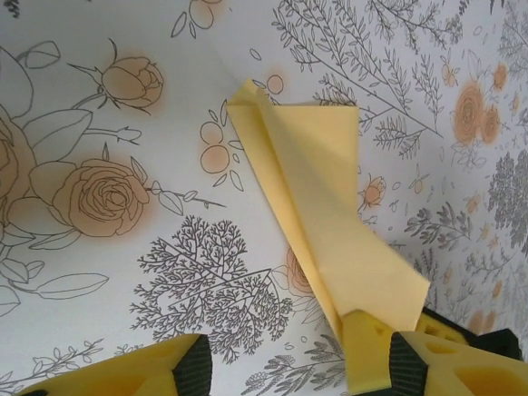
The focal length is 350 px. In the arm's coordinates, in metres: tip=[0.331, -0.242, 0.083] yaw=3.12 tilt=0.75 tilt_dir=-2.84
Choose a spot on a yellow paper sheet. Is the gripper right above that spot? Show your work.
Yellow paper sheet: at (301, 147)
Going straight down, the gripper lands at: (189, 276)
Gap right in the picture: about 0.057 m
Gap up in the picture: about 0.049 m
Picture right, in the arm's axes = (cos(yaw), sin(yaw)) = (cos(3.12), sin(3.12)) = (-1.000, 0.022)
Picture up, in the arm's axes = (-sin(yaw), cos(yaw)) = (-0.022, -1.000)
Move = gap right * picture right + gap up * picture up = 0.057 * (-1.000, 0.022) + 0.049 * (-0.022, -1.000) = (-0.058, -0.048) m
New position = tip + move = (0.331, -0.242) + (-0.058, -0.048) = (0.273, -0.290) m
Distance to move = sqrt((-0.058)^2 + (-0.048)^2) = 0.075 m
Lined up (within 0.02 m)? 0.075 >= 0.02, so no
